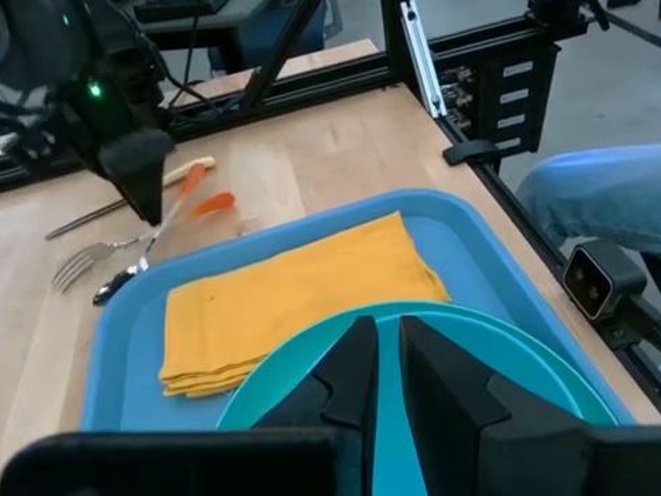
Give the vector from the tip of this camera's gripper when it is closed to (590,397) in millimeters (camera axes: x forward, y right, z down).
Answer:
(115, 121, 57)

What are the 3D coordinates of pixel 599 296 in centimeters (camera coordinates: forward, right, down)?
(30.7, 19.0, 3.4)

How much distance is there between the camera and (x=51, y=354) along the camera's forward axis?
0.400 m

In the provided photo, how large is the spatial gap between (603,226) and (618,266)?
0.550 metres

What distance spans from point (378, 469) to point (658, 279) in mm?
711

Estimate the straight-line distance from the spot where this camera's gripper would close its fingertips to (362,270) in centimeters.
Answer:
28.4

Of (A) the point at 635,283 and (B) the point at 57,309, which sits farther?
(B) the point at 57,309

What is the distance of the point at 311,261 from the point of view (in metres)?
0.413

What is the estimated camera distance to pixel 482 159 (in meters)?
0.481

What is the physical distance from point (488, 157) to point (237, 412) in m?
0.366

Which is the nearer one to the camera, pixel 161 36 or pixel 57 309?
pixel 57 309

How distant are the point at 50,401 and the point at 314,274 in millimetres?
240

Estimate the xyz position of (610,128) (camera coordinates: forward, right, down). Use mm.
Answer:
(1722, 1106, -470)

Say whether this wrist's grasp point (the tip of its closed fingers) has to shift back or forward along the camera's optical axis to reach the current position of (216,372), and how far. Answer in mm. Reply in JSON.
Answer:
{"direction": "forward", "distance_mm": 238}

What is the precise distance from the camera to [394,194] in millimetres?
437

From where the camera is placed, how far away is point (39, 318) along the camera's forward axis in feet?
1.424

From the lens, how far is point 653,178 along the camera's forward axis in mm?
702

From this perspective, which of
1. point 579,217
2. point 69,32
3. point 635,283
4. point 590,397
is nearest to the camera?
point 590,397

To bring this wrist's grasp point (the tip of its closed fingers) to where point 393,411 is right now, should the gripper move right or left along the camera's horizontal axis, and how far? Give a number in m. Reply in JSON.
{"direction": "right", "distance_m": 0.029}

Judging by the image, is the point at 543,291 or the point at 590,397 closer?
the point at 590,397

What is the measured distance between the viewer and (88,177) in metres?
0.601

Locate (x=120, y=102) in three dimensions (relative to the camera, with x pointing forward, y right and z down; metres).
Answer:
(0.361, -0.168, -0.117)

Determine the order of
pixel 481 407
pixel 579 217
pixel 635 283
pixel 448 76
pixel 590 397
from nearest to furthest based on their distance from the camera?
pixel 481 407, pixel 590 397, pixel 635 283, pixel 448 76, pixel 579 217

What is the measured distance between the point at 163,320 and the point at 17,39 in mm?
238

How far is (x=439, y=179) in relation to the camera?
47.3 cm

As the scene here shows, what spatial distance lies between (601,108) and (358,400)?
7.128ft

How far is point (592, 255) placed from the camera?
0.306 meters
